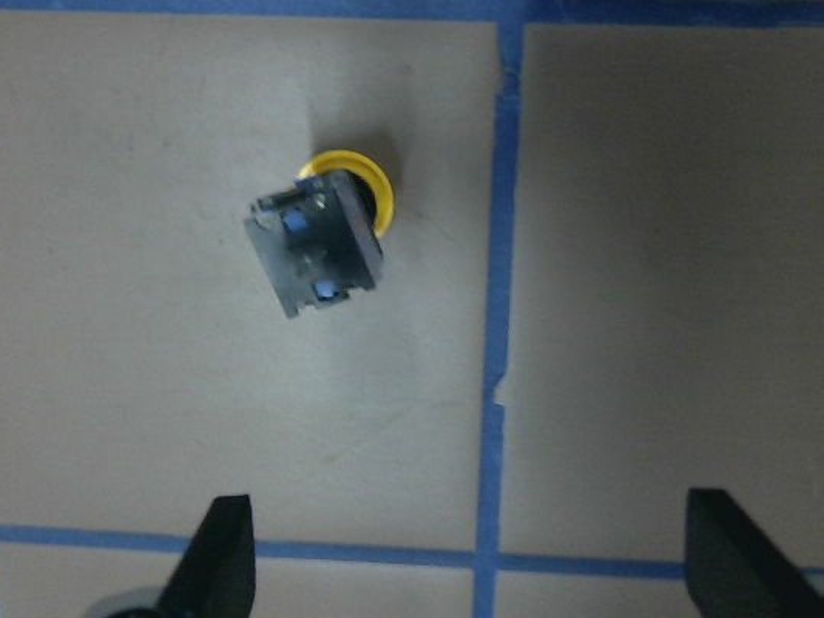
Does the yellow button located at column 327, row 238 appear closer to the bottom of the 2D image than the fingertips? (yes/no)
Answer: No.
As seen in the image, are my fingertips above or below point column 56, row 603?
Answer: Above.
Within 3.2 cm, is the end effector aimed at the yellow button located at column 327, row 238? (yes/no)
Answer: No.
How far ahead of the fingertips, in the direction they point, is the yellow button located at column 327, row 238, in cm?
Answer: 5.8 cm.
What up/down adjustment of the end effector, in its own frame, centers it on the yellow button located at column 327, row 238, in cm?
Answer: 5.5 cm up.
